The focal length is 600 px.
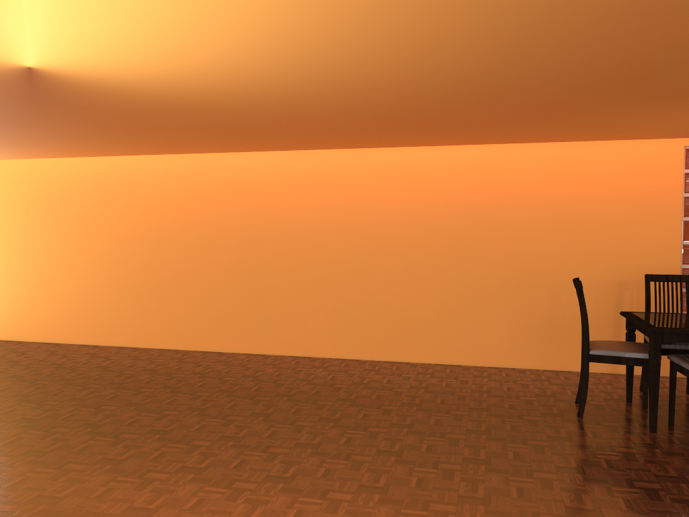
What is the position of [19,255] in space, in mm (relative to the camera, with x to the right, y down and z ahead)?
(-3164, -30, 5816)

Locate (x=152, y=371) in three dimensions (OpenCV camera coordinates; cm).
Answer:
(-149, 87, 462)

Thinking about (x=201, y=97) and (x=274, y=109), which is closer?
(x=201, y=97)

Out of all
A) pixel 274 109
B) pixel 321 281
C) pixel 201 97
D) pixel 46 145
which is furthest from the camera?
pixel 321 281

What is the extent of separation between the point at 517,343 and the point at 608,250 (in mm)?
990

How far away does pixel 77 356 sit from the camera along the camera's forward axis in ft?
16.9

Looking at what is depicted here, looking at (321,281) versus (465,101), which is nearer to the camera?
(465,101)

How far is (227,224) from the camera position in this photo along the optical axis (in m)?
5.28

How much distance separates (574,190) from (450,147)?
101 centimetres

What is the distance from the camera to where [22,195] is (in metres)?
5.77

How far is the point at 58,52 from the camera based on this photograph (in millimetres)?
2091

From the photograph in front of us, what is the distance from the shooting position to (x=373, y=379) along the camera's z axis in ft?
14.4

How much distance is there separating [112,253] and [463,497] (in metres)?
4.23

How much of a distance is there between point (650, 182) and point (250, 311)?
3379 mm

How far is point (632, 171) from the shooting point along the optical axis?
14.7 feet

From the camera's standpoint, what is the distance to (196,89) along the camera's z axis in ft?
8.69

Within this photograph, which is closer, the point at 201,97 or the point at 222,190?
the point at 201,97

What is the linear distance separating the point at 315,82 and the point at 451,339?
114 inches

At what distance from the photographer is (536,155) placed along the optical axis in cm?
463

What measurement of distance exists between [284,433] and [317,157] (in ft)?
8.47

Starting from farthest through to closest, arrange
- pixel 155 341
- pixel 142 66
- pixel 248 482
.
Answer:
1. pixel 155 341
2. pixel 248 482
3. pixel 142 66

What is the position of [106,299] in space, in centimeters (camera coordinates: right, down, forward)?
(-223, 38, 561)

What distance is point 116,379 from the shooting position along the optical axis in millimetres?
4370
